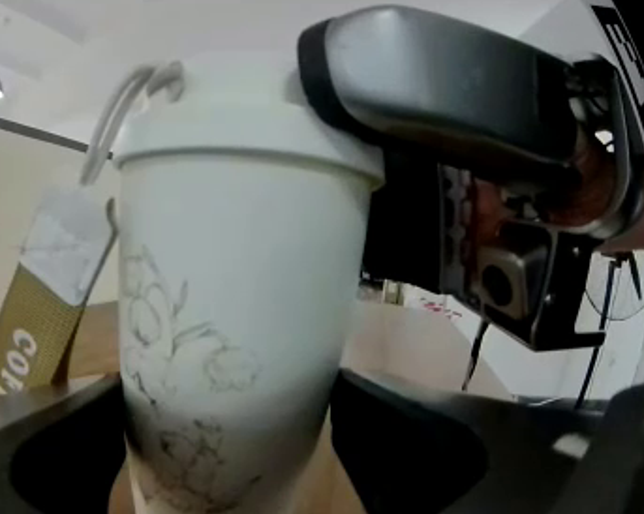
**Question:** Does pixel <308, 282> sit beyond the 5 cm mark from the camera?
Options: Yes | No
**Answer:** Yes

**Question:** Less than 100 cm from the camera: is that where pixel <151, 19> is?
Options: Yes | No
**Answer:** No

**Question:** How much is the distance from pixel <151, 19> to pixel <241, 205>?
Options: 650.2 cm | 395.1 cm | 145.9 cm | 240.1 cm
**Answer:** 395.1 cm

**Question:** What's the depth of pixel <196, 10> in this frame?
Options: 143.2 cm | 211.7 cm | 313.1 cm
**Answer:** 211.7 cm

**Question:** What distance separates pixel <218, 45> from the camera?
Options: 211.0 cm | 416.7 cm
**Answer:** 211.0 cm

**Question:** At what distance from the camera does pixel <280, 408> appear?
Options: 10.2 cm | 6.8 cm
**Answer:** 6.8 cm

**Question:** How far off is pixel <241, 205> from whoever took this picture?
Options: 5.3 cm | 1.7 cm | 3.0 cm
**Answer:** 5.3 cm

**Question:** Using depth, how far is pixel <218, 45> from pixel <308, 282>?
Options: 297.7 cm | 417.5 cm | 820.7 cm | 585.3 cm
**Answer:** 297.7 cm

